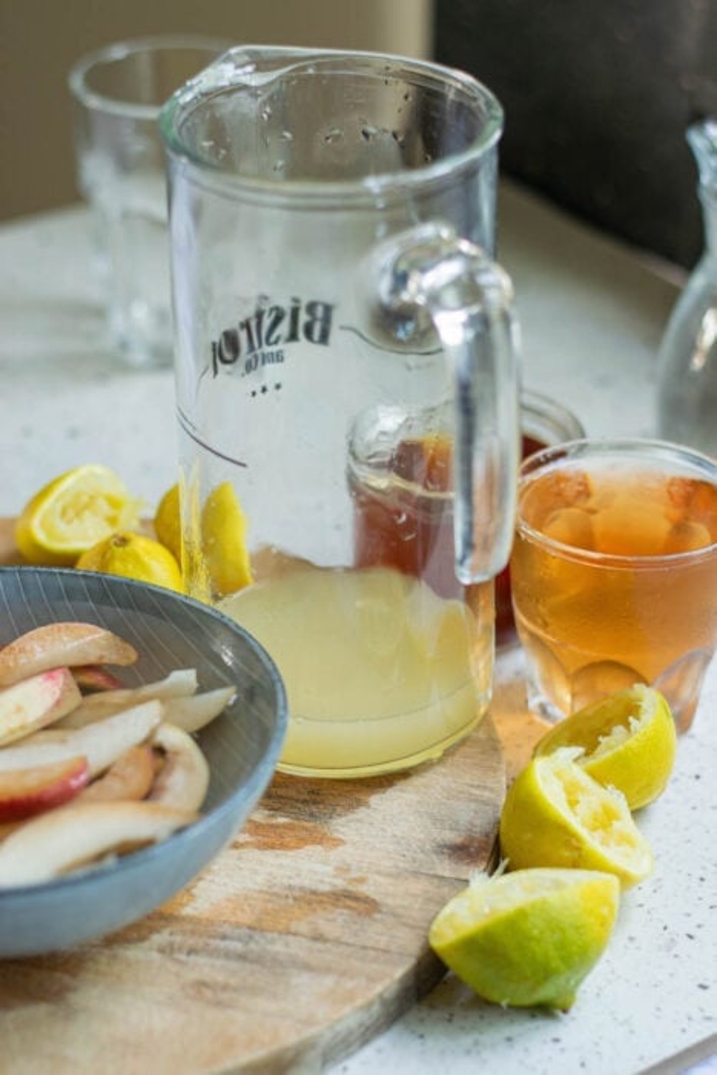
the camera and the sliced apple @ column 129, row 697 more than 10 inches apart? yes
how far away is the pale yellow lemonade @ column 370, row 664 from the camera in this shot 86.2 centimeters, roughly.
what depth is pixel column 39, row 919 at It's about 75.6 centimeters away.
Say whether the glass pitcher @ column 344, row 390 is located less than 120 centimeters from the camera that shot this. yes
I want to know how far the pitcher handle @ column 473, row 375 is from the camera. 77.6 centimeters from the camera.
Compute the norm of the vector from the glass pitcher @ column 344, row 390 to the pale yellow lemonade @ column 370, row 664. It's about 8.8 centimeters.
